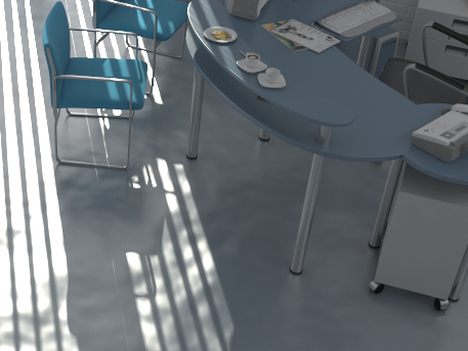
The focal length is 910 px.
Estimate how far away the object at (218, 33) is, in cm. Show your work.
Endpoints: (203, 32), (236, 37)
True size ≈ 15.9 cm
Apparent size = √((236 - 203)² + (37 - 32)²) = 33 px
Distance from the camera = focal length × true size / apparent size = 910 × 15.9 / 33 = 438.5 cm
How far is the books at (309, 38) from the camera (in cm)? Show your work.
Endpoints: (271, 31), (338, 41)
True size ≈ 35.0 cm
Apparent size = √((338 - 271)² + (41 - 31)²) = 68 px
Distance from the camera = focal length × true size / apparent size = 910 × 35.0 / 68 = 468.4 cm
